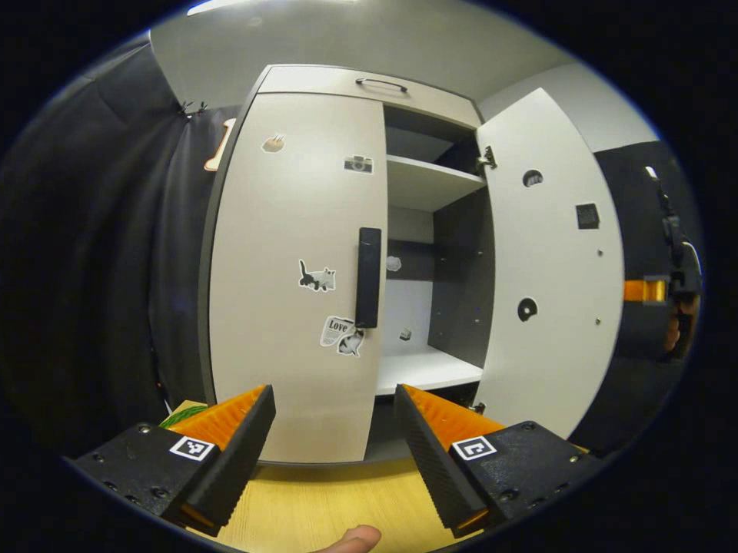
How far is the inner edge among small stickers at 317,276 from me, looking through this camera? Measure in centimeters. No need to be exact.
About 32 centimetres
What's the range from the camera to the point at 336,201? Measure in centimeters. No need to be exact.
About 33 centimetres
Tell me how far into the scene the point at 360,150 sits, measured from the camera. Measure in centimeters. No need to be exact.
About 35 centimetres
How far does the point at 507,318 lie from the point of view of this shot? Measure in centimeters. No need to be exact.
About 38 centimetres
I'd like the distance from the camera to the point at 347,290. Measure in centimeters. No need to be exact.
About 33 centimetres
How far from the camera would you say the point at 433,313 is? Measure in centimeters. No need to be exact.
About 69 centimetres
